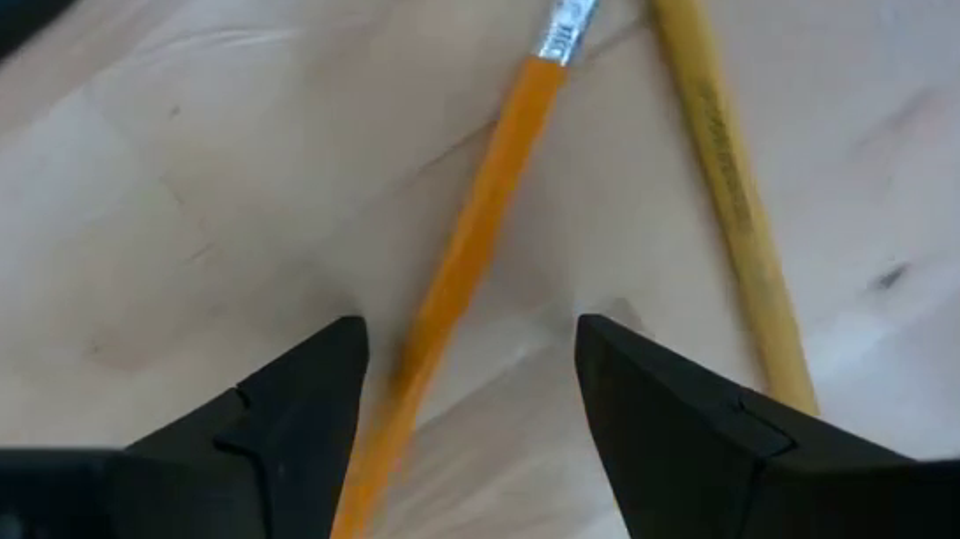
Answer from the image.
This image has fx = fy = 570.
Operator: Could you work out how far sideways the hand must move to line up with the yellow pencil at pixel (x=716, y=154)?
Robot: Right 3.9 cm
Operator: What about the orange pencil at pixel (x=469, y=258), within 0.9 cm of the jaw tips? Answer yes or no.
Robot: No
